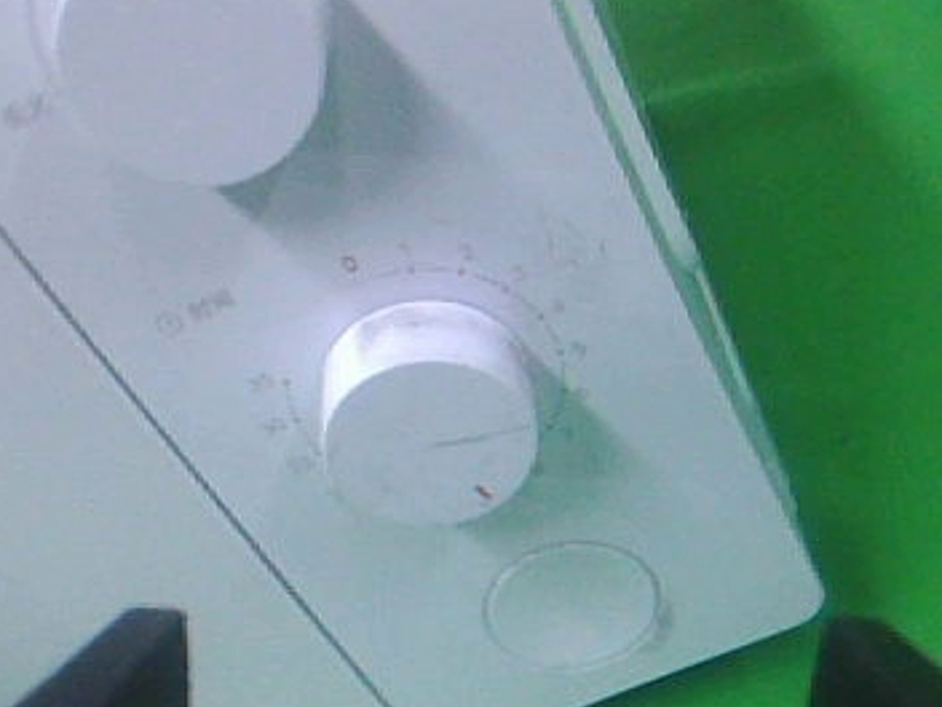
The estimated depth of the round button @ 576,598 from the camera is 26 cm.
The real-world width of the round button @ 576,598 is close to 3 cm.
